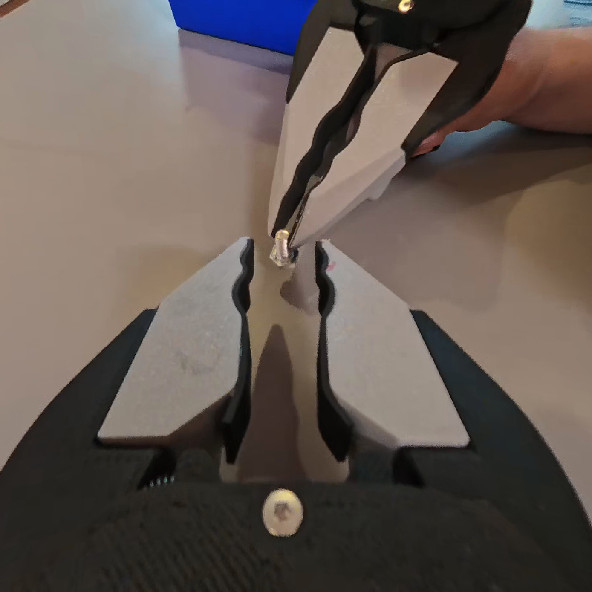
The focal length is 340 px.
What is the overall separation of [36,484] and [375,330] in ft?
0.242

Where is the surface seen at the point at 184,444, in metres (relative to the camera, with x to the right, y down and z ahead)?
(-0.021, 0.027, 0.066)

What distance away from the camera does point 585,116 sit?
0.839 ft

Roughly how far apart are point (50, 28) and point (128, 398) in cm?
44.7

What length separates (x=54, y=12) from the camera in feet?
1.123

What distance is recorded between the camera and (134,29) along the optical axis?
0.331m

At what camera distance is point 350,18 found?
0.502ft

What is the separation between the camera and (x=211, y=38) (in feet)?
1.077

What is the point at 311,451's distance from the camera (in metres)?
0.160

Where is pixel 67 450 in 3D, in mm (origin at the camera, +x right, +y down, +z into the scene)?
(-41, 27, 62)

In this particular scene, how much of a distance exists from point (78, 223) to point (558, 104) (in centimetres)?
34.2

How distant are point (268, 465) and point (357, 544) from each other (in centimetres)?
11.7

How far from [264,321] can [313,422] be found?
0.057m

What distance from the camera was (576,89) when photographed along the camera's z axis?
0.235 meters

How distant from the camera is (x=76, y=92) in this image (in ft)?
0.911

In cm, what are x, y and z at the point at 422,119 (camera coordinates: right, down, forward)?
(5.2, -7.3, 13.9)

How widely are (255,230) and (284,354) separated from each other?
0.084m

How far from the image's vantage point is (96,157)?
0.242 metres
